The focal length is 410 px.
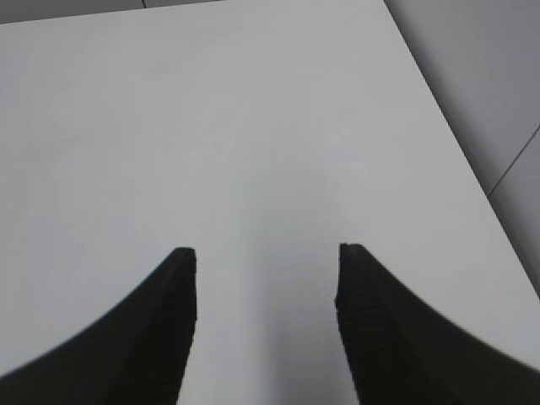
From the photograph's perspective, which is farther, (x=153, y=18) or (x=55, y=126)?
(x=153, y=18)

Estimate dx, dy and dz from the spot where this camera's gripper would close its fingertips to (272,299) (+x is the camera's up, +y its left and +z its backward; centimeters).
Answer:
(-7.3, -0.1, -24.5)

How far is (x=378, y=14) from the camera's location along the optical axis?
0.596 meters

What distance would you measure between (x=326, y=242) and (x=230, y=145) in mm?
158

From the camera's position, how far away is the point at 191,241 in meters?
0.401

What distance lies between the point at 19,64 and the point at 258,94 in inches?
12.99

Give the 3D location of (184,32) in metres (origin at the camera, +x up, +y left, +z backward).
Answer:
(0.219, 0.124, -0.590)

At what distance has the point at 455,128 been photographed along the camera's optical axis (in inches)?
18.84

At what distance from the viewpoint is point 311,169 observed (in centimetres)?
44.4

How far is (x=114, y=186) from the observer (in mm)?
442

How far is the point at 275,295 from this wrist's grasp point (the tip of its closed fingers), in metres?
0.256

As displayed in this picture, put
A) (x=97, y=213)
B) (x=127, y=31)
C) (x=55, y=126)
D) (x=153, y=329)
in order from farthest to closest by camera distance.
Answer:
(x=127, y=31) → (x=55, y=126) → (x=97, y=213) → (x=153, y=329)

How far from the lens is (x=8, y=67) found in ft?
1.833

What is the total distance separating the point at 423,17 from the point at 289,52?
17.2cm

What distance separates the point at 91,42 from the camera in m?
0.584

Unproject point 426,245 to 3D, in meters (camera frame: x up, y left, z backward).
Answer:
(-0.055, -0.144, -0.389)

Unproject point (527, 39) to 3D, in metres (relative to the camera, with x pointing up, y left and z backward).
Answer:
(0.120, -0.207, -0.337)

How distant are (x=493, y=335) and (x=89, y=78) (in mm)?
531

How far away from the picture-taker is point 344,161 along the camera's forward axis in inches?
17.65

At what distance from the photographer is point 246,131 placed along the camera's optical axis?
0.479 metres

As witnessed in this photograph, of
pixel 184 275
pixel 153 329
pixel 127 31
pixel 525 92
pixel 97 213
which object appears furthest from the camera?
pixel 127 31

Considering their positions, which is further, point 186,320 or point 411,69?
point 411,69

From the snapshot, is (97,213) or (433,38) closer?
(97,213)

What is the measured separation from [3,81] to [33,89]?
4.8 cm

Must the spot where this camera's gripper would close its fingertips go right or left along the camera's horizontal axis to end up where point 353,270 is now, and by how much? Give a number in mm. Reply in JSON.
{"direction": "right", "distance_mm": 21}

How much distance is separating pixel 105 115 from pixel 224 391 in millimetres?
345

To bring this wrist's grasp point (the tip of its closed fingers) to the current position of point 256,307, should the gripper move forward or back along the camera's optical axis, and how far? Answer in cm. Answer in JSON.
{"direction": "forward", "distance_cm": 24.1}
